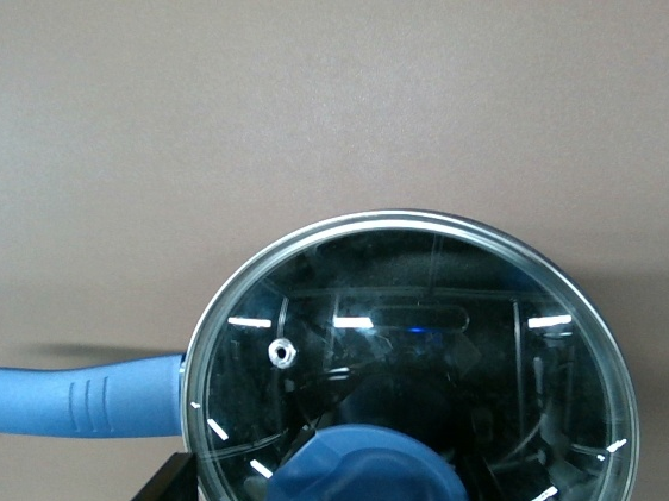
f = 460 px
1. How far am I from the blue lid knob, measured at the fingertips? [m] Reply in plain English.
The blue lid knob is located 0.042 metres from the end effector's fingertips.
